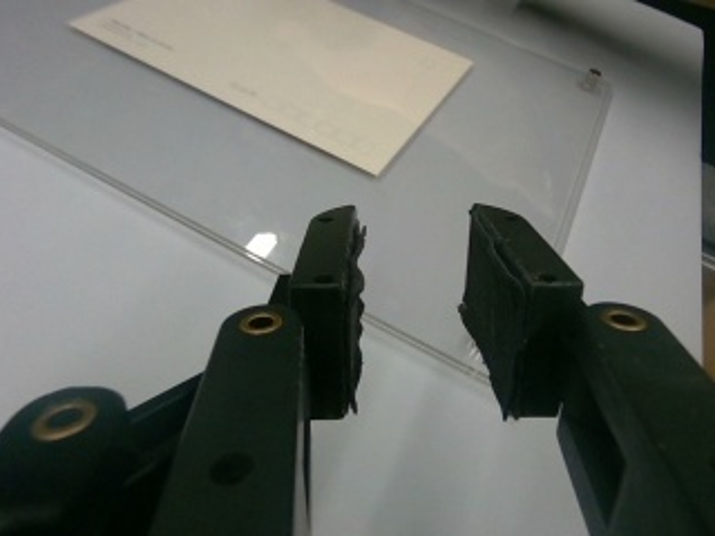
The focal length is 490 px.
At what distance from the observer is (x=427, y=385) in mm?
164

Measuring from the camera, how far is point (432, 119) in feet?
0.861

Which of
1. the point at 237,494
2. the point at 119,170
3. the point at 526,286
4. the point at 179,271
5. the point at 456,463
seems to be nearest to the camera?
the point at 237,494

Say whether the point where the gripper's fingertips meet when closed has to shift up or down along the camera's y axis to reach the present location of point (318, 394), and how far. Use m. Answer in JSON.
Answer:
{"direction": "down", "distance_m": 0.027}

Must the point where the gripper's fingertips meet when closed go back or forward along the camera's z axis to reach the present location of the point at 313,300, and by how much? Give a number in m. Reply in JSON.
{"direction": "back", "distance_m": 0.025}

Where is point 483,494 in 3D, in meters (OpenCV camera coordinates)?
(0.038, 0.068, 0.143)

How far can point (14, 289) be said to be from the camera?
0.542ft

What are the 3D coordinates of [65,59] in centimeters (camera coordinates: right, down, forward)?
(-14.5, -10.4, 24.7)

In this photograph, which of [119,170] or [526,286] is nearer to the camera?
[526,286]

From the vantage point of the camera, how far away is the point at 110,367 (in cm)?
15.3

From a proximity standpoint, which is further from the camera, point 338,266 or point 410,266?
point 410,266

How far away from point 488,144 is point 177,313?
0.179 m

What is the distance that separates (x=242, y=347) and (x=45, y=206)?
15.7cm

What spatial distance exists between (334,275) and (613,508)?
5.4 centimetres

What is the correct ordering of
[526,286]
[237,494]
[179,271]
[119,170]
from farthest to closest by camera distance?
[119,170] → [179,271] → [526,286] → [237,494]

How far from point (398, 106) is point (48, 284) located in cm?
18.6

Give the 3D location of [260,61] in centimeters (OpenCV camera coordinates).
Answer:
(-5.4, -11.5, 27.1)

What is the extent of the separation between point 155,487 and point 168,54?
0.255m

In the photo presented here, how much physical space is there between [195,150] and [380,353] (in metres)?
0.125

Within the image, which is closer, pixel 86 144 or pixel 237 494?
pixel 237 494

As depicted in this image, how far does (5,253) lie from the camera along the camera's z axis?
0.568 ft

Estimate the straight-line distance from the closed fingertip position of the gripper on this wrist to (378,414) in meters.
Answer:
0.070

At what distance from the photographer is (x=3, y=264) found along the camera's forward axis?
170 mm

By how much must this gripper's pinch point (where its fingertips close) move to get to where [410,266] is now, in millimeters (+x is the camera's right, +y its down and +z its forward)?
(11, 4, 87)

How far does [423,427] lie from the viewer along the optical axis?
154 millimetres

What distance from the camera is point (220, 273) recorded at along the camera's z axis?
0.590 feet

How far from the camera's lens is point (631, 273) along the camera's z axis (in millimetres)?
212
